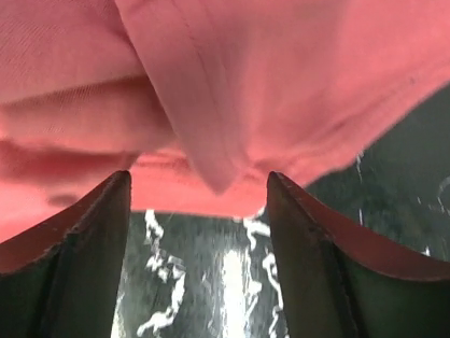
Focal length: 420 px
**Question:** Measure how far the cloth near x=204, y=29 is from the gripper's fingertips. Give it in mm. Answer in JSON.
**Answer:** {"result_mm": 53}

